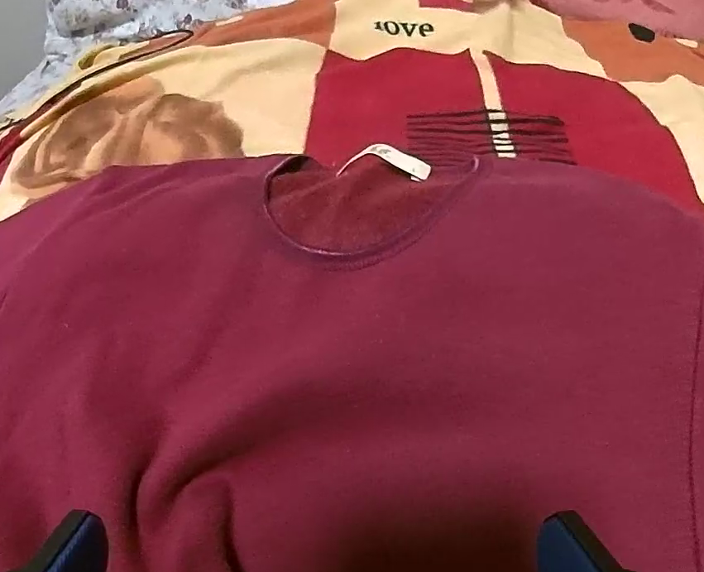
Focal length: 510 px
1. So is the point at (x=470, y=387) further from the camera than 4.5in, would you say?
yes
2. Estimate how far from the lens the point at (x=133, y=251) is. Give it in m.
approx. 0.221m
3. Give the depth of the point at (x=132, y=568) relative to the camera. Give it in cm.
approx. 14.5cm
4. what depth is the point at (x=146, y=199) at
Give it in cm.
approx. 24.3cm
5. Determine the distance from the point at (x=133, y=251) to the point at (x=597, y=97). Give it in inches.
approx. 13.6in
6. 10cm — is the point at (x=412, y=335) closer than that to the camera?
no
